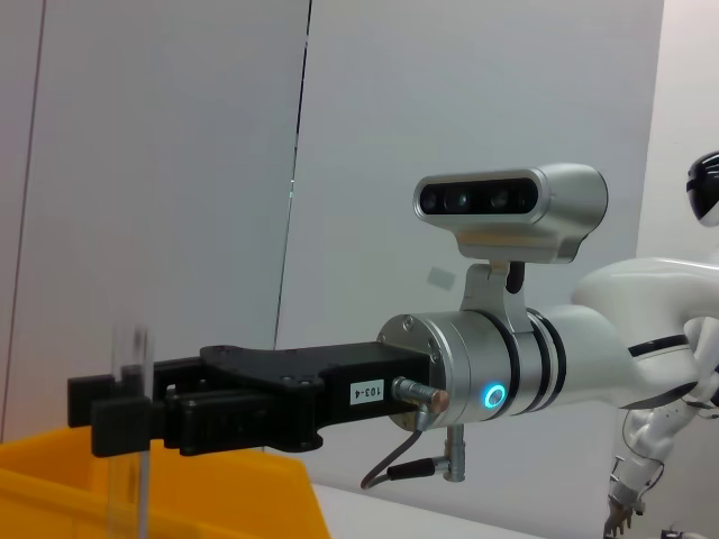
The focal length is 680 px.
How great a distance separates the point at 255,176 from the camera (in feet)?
2.482

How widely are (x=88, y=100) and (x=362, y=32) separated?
1.299 ft

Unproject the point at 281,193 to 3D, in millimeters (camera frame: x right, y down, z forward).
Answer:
(-85, -95, 819)

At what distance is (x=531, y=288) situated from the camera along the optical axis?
29.80 inches

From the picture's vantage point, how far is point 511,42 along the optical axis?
767 mm

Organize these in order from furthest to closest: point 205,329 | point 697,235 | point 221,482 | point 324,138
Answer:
point 697,235, point 324,138, point 205,329, point 221,482

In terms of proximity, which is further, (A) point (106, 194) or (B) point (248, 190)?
(B) point (248, 190)

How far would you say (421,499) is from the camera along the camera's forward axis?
78.8 cm

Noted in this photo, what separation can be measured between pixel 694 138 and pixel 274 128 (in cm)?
179.3

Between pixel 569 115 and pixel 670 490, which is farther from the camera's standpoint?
pixel 670 490

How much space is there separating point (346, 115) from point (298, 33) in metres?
0.111

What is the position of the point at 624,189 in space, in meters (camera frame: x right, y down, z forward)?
(0.289, -0.089, 0.732)

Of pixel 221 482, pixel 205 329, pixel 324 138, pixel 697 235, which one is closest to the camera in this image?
pixel 221 482

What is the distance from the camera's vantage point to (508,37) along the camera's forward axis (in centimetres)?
76.8

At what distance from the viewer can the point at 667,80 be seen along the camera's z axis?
2152 mm

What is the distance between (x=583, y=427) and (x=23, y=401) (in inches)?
21.52

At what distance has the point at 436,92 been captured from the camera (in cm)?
78.8

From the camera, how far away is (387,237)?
802 mm

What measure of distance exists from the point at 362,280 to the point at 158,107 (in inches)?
12.64

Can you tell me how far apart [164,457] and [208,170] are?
0.920 feet

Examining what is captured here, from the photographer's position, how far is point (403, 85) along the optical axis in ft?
2.618

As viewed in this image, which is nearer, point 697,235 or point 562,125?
point 562,125

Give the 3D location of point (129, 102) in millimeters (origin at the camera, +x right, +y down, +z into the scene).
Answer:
(-179, -137, 555)
